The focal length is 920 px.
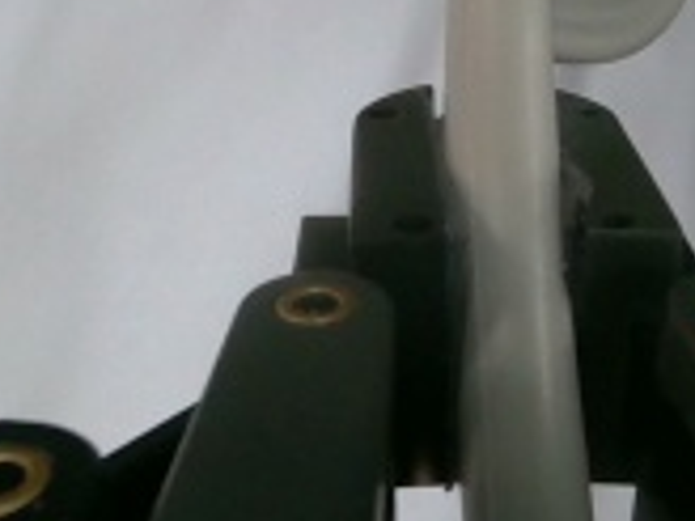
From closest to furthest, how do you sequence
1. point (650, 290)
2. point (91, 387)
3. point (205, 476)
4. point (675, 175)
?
point (205, 476) < point (650, 290) < point (91, 387) < point (675, 175)

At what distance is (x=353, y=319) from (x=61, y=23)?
25.7 centimetres

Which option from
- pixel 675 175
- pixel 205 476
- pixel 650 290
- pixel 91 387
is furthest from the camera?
pixel 675 175

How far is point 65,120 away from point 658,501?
248 mm

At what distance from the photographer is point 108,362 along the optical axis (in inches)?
10.62

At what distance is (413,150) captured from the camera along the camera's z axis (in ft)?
0.35

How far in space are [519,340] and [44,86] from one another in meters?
0.25

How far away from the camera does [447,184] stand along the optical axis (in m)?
0.10

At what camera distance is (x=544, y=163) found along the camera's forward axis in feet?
0.30

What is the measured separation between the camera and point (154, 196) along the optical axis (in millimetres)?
288

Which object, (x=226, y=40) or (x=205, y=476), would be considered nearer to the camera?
(x=205, y=476)

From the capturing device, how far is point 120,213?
0.28 metres

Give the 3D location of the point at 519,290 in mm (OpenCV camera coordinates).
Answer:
(17, 3, 87)

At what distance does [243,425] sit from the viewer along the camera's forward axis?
68mm

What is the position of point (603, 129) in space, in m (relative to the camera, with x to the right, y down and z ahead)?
(0.032, -0.016, 0.113)

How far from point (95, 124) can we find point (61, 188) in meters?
0.02

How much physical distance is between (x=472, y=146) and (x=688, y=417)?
1.40 inches

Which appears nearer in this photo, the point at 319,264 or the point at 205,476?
the point at 205,476

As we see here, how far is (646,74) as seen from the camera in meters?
0.32

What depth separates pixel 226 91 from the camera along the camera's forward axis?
30.1cm

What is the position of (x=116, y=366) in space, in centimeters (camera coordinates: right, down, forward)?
(-6.5, 3.0, 27.0)

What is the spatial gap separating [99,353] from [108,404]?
0.050ft
